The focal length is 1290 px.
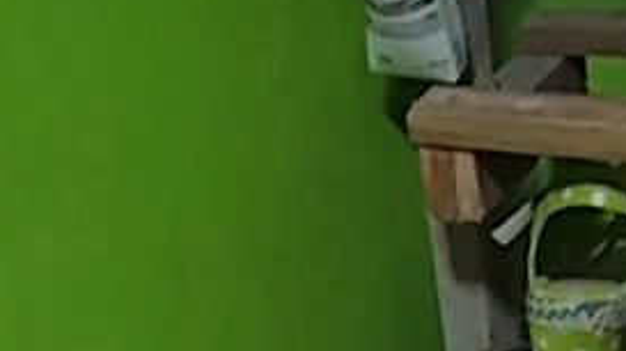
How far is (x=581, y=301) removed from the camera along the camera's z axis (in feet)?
2.320

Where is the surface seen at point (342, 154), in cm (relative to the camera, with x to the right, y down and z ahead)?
(1.9, -1.3, 80.9)

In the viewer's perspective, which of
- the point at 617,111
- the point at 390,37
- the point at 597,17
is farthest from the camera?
the point at 597,17

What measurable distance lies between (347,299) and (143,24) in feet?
0.826

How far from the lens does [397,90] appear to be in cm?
79.9

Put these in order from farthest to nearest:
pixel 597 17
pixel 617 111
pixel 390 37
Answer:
1. pixel 597 17
2. pixel 390 37
3. pixel 617 111

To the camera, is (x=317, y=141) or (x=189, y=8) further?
(x=317, y=141)

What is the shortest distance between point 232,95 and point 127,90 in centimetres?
8.5

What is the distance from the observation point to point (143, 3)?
675 millimetres

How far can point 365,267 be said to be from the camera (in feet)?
2.765

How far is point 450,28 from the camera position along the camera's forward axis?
76.4 centimetres

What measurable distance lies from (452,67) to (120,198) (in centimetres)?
22.0

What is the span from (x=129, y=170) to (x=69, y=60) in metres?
0.077

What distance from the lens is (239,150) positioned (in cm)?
75.1

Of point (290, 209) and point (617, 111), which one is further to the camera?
point (290, 209)

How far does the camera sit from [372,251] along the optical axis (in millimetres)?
843

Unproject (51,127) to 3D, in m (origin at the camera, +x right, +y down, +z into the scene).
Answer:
(-0.125, -0.023, 0.621)

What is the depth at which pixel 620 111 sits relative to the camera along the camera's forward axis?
682mm

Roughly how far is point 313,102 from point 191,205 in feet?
0.355

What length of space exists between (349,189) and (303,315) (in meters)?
0.085

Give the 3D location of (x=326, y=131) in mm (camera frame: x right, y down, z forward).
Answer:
(9, -27, 793)

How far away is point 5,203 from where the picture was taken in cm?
59.3
